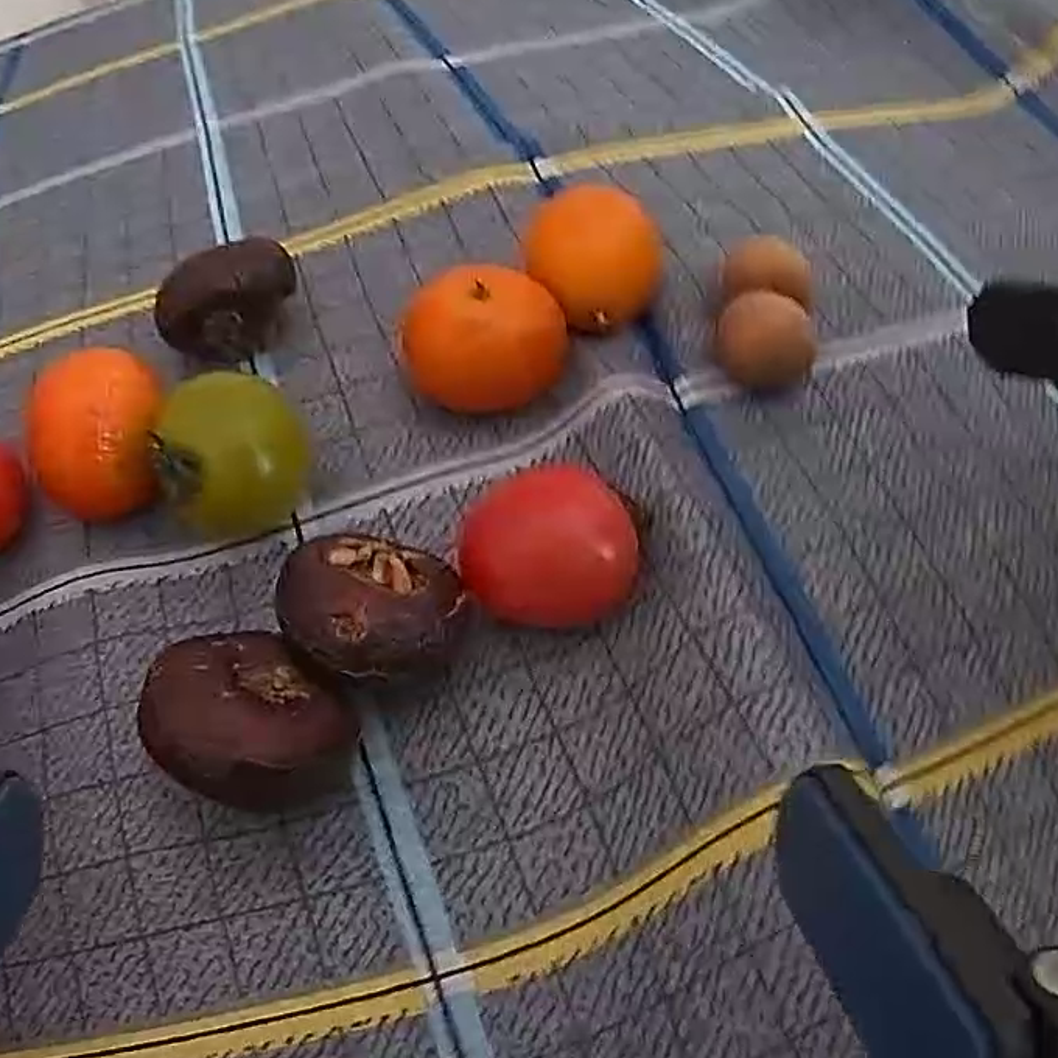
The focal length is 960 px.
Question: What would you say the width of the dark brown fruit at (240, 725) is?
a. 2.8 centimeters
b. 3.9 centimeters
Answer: b

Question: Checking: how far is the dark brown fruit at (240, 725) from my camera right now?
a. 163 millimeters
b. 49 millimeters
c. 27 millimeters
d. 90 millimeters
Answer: a

